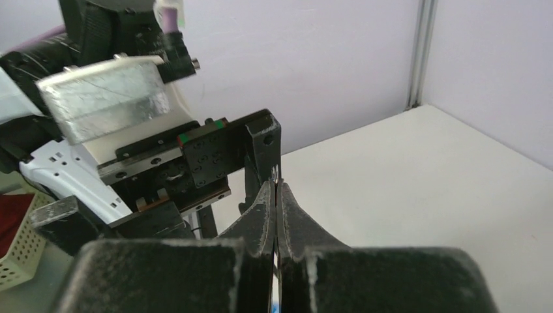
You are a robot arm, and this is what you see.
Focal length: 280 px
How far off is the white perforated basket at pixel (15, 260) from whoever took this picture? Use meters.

Close to 0.551 meters.

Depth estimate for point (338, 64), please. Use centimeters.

Roughly 75.0 centimeters from the viewpoint.

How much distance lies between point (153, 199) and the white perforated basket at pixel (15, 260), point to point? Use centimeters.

It's about 58.7 centimeters.

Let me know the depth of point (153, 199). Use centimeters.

19.4 centimeters, roughly.

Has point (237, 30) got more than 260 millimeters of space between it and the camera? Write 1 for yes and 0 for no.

1

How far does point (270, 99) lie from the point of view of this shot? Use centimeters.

74.2 centimeters from the camera.

